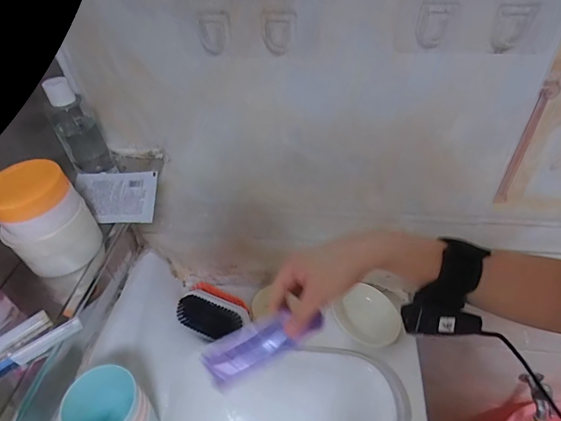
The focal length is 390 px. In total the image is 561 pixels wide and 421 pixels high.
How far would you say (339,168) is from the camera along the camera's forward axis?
530 mm

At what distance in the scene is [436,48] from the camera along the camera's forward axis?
39.6 centimetres

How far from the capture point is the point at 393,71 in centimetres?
42.0

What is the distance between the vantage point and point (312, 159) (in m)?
0.53

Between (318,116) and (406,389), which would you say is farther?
(406,389)

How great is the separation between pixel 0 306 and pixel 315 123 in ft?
1.24

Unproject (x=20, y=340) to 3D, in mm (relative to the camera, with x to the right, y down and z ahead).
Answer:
(-231, 115, 342)

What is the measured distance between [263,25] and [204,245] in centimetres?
39.3

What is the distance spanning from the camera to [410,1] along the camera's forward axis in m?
0.38

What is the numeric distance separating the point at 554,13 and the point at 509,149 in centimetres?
16.1

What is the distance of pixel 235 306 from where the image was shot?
627 mm

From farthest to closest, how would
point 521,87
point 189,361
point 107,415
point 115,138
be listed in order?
point 189,361 → point 115,138 → point 107,415 → point 521,87

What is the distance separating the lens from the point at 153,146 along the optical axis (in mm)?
535

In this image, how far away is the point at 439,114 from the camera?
45.2 cm

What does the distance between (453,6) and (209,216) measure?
428 millimetres

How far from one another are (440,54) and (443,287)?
23.8 cm

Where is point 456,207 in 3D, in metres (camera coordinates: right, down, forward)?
(0.256, -0.004, 0.560)

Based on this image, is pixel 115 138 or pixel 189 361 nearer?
pixel 115 138

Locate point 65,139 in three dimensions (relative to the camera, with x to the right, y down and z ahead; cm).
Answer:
(-24.9, -8.2, 44.7)

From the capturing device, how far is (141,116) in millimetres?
507

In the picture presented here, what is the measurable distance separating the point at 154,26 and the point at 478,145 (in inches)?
16.16

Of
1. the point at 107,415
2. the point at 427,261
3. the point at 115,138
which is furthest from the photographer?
the point at 115,138

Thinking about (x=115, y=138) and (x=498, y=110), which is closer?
(x=498, y=110)
